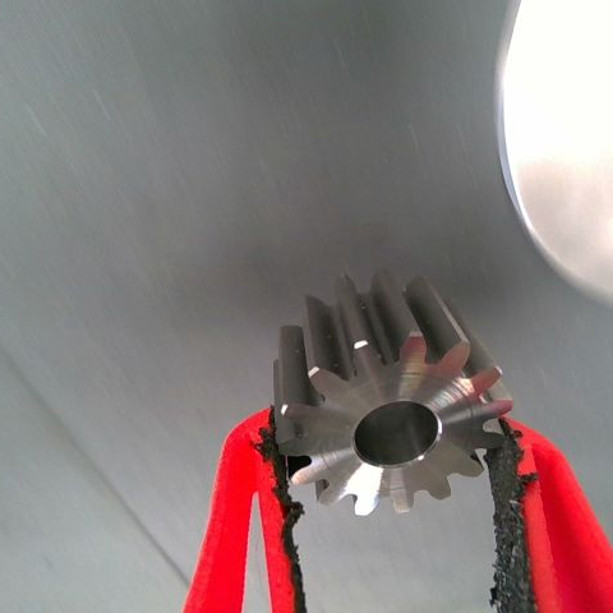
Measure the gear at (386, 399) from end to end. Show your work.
Real size ≈ 4.3 cm
Endpoints: (342, 277), (419, 490)
Size in pixels = √((419 - 342)² + (490 - 277)²) = 226 px
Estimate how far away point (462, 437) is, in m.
0.088
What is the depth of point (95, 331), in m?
0.148
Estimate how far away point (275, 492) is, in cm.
7.9
